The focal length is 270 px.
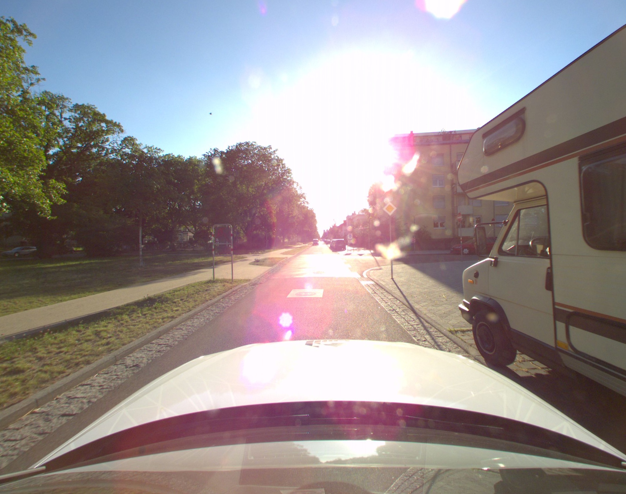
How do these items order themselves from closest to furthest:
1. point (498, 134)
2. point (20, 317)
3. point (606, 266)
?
1. point (606, 266)
2. point (498, 134)
3. point (20, 317)

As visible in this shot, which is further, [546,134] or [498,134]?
[498,134]

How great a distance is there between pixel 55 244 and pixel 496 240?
33.0m

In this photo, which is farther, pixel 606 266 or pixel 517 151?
pixel 517 151

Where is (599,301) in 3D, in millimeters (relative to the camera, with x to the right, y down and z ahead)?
(1943, 363, 1767)

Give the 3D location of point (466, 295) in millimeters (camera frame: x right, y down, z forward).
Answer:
(2175, 670, 3750)

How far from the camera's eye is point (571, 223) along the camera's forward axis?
193 centimetres

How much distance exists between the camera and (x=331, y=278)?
1119 centimetres

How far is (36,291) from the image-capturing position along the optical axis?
790 cm

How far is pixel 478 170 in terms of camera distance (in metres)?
3.03

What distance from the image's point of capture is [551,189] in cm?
207

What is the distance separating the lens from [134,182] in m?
14.3

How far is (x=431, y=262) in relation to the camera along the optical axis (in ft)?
56.4

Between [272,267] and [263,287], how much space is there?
6.82 m

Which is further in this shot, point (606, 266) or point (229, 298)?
point (229, 298)

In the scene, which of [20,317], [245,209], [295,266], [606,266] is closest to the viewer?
[606,266]

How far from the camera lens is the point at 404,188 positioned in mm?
35248

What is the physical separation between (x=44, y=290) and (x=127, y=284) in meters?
2.16

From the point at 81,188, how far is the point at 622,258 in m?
52.5

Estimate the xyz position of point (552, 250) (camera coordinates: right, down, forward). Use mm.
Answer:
(1932, 26, 2102)

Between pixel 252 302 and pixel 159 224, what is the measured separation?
52.5 metres

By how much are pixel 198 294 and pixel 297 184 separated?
89.8 ft

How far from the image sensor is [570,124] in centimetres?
188
